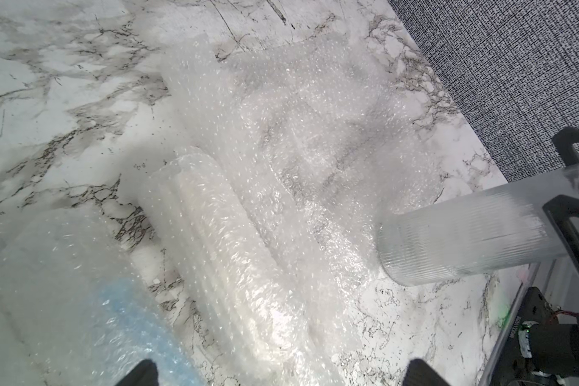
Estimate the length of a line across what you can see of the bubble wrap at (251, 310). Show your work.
True size ~ 6.9 cm
Opposite edges: (213, 332), (293, 287)
Apparent size = sqrt((293 - 213)**2 + (332 - 287)**2) = 92 px
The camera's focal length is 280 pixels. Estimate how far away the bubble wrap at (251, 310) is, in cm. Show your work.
Depth = focal length * true size / apparent size = 280 * 6.9 / 92 = 21.0 cm
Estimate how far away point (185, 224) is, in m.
0.213
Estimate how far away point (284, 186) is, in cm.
32.7
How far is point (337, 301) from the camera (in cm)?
31.2
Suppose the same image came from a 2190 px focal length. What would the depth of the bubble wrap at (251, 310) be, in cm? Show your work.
Depth = focal length * true size / apparent size = 2190 * 6.9 / 92 = 164.2 cm
